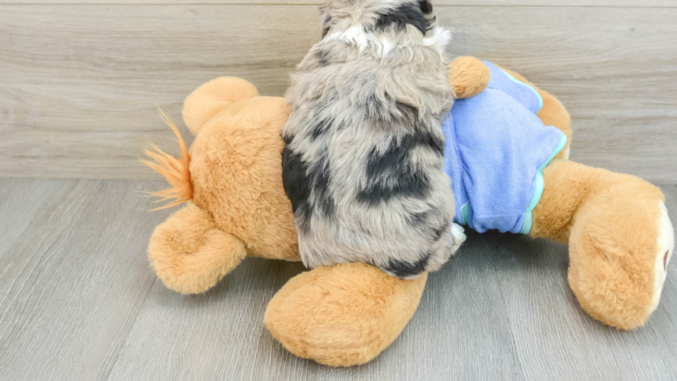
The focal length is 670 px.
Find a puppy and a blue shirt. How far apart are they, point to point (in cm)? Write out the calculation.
Puppy: pixel (372, 133), depth ≈ 56.0 cm
Blue shirt: pixel (498, 155), depth ≈ 62.9 cm
Gap in the image plane ≈ 11.9 cm
Depth gap = 62.9 - 56.0 = 6.9 cm
Straight-line distance = sqrt(gap in the image plane^2 + depth gap^2) = sqrt(11.9^2 + 6.9^2) = 13.8 cm
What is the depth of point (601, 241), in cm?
59.8
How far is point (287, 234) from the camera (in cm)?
62.1
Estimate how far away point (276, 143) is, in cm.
61.7
